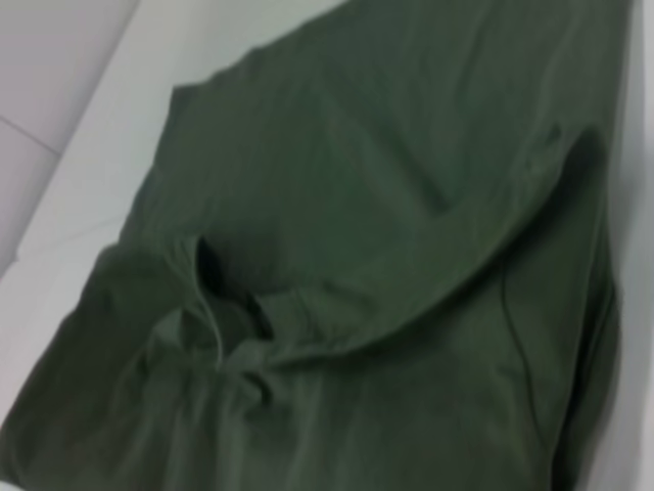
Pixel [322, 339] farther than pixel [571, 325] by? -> about 3.6 inches
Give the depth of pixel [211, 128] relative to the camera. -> about 22.6 inches
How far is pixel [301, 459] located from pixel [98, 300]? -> about 11.7 inches
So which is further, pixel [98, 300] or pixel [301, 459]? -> pixel [98, 300]
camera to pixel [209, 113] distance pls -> about 23.2 inches
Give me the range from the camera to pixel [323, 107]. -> about 18.1 inches
